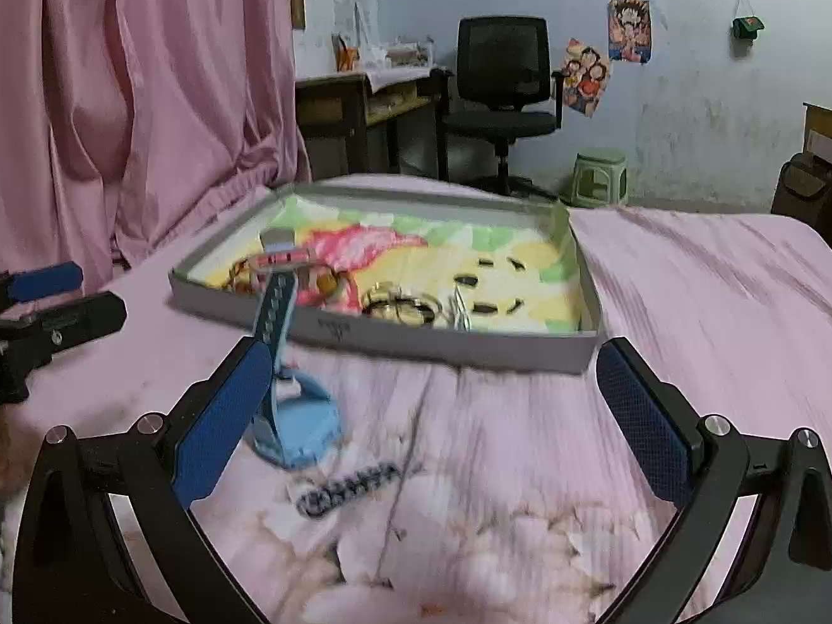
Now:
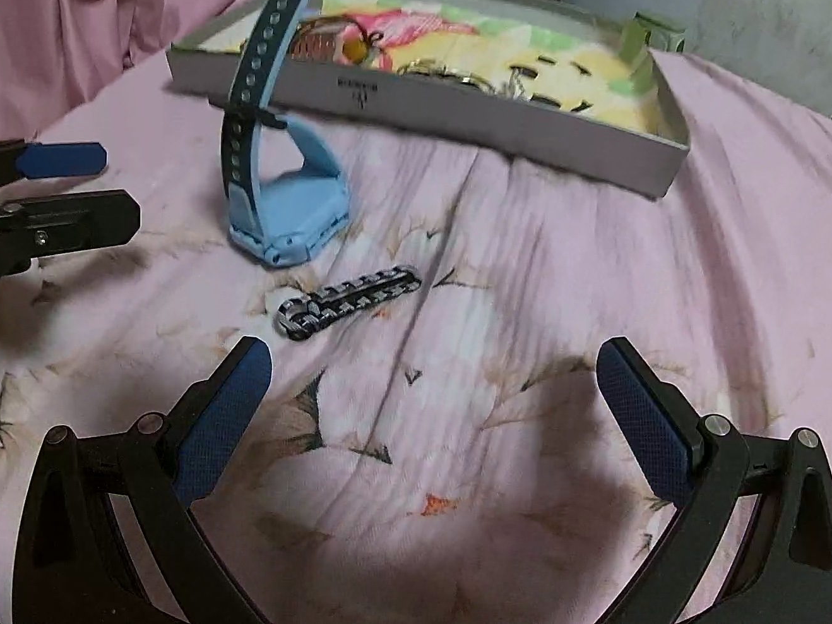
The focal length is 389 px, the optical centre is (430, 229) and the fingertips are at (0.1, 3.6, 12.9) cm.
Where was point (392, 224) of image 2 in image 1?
[373, 434]
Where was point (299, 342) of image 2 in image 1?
[317, 518]
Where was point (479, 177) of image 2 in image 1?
[433, 393]
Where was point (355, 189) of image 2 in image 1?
[343, 408]
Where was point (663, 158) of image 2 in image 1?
[581, 346]
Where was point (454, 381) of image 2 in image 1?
[430, 534]
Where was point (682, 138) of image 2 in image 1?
[597, 324]
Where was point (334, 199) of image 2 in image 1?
[329, 418]
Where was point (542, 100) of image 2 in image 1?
[482, 309]
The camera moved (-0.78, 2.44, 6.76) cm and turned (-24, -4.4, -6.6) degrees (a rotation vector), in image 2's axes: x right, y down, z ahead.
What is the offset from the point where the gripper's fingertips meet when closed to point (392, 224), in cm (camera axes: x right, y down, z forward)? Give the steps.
Match in image 1: (373, 434)
Lens distortion: too large to triangulate
Estimated depth ~ 16.4 cm
Right of the camera = (x - centre x) * depth / focal length = (392 - 430) * 16.4 / 389 = -1.6 cm
Down from the camera = (y - centre y) * depth / focal length = (224 - 229) * 16.4 / 389 = -0.2 cm
From the fingertips = (right, down, depth) - fingertips = (-1.6, -0.2, 16.4) - (0.1, 3.6, 12.9) = (-1.7, -3.8, 3.5) cm
Between the fingers? no
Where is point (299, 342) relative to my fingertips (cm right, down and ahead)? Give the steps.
Match in image 1: (317, 518)
Lens distortion: too large to triangulate
Estimated depth ~ 12.6 cm
Right of the camera ~ -4.5 cm
Down from the camera ~ 3.9 cm
From the fingertips = (right, down, depth) - fingertips = (-4.5, 3.9, 12.6) - (0.1, 3.6, 12.9) = (-4.6, 0.3, -0.3) cm
Between the fingers? maybe
